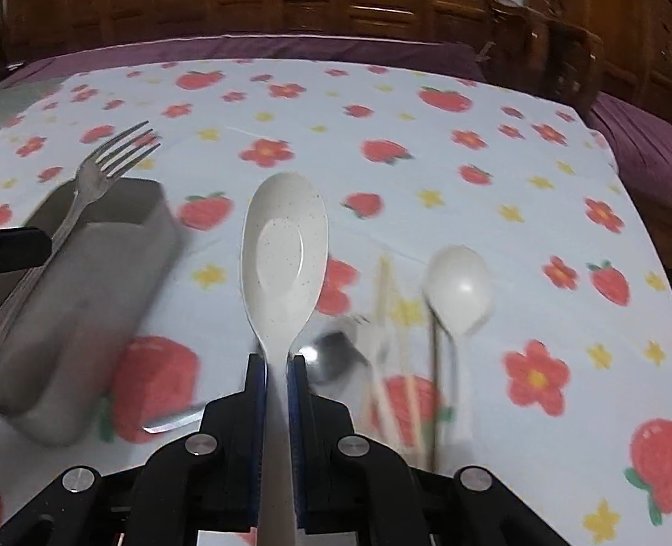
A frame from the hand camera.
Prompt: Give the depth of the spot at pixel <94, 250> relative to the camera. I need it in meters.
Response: About 0.297 m.

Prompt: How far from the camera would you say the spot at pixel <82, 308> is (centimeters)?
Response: About 25.7 cm.

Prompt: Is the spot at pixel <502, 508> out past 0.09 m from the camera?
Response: No.

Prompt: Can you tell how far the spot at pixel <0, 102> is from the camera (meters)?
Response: About 0.607 m.

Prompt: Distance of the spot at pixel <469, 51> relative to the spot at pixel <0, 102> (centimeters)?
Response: About 127.5 cm.

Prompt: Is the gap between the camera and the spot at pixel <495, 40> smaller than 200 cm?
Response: Yes.

